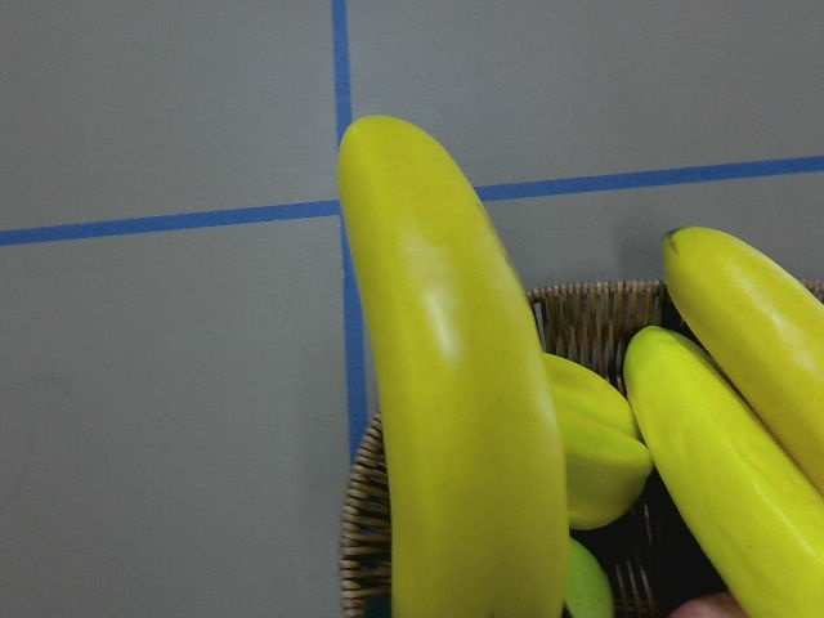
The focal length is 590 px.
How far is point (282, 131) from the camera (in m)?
0.387
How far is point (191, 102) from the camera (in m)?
0.402
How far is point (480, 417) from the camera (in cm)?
11.5
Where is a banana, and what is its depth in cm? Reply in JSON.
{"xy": [473, 444], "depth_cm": 11.4}
